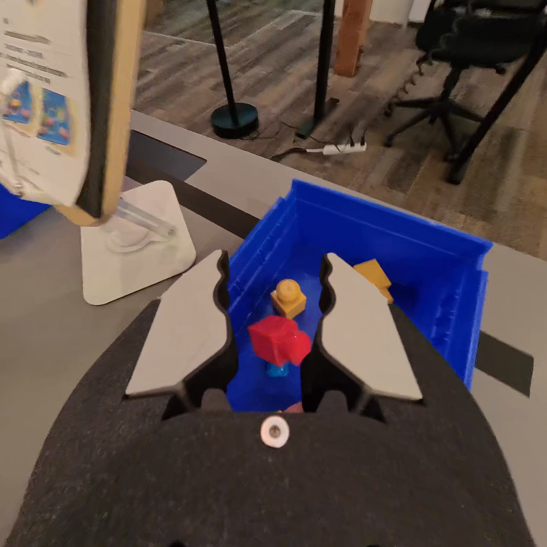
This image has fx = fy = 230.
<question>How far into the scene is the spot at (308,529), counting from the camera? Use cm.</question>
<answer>Approx. 3.8 centimeters</answer>
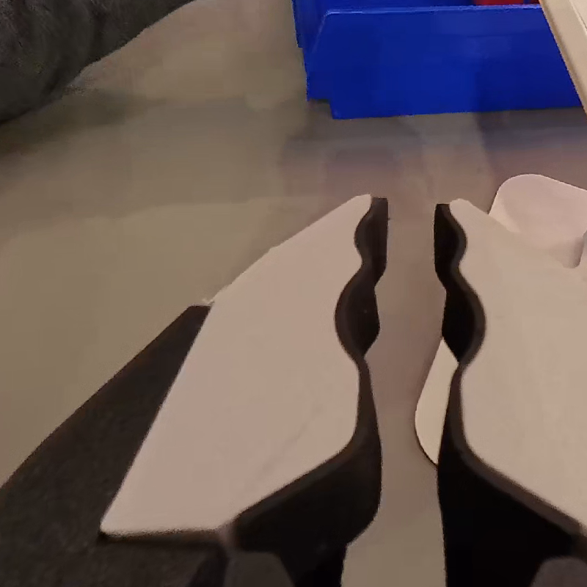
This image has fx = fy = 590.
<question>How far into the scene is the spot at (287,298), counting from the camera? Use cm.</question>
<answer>Approx. 9.8 centimeters</answer>
